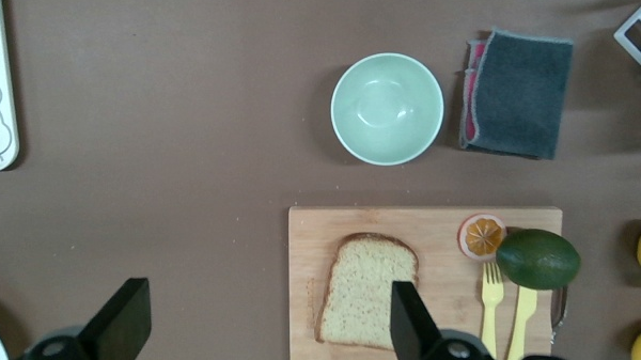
**Question:** How much more forward travel do the fingers need to be level with the green avocado at pixel (537,257)? Reply in plain English.
**Answer:** Only counting the approach direction, the green avocado at pixel (537,257) is forward of the fingertip plane by 265 millimeters.

**Question:** Which way to the green avocado at pixel (537,257) from the tool tip, left or right? Reply in plain English.
**Answer:** For alignment with the green avocado at pixel (537,257), the direction of travel is right.

